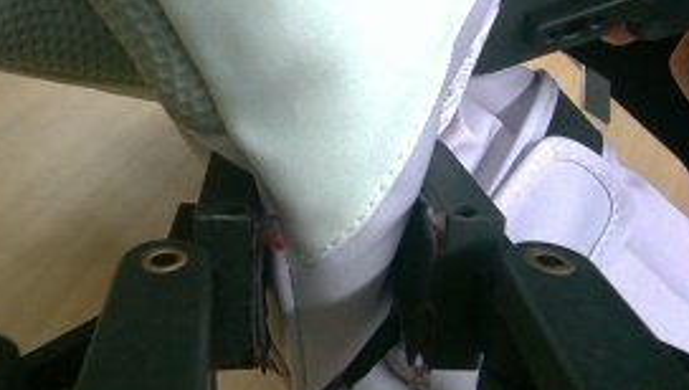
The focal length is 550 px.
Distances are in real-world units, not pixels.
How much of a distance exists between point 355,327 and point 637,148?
1.231 ft

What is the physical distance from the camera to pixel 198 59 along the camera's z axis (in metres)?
0.066

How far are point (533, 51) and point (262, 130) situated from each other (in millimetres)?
87

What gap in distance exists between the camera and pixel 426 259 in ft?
0.264

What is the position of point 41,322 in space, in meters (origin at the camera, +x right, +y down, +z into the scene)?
(-0.107, 0.046, 0.186)

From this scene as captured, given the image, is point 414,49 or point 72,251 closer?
point 414,49

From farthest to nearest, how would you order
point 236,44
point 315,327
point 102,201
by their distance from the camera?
point 102,201
point 315,327
point 236,44

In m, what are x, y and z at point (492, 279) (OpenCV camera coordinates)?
(0.019, 0.011, 0.077)

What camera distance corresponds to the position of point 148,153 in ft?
0.758

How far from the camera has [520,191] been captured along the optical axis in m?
0.139

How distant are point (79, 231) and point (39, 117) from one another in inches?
2.08

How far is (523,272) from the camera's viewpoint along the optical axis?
72 mm

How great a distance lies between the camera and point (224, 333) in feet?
0.266

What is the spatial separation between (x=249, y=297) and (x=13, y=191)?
6.45 inches

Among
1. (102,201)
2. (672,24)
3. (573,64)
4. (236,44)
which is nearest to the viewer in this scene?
(236,44)

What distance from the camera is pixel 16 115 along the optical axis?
0.209 metres

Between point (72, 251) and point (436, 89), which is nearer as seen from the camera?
point (436, 89)

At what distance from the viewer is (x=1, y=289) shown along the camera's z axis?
18.3 centimetres

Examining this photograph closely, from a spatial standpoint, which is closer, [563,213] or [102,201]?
[563,213]

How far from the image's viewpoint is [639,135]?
41.8 cm

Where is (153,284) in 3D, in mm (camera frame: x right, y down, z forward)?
(-23, 11, 65)

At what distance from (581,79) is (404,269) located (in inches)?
14.50

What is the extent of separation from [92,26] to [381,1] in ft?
0.169
